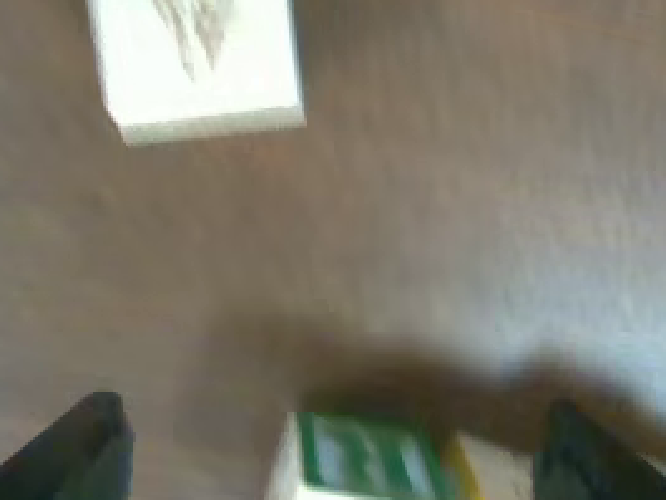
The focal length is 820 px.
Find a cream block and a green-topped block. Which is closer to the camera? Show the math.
Cream block: at (189, 26), depth ≈ 12.7 cm
Green-topped block: at (360, 491), depth ≈ 15.0 cm
Comparison: 12.7 < 15.0
Closer: cream block
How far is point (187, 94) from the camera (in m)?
0.130
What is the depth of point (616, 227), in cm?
17.2
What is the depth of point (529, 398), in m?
0.178
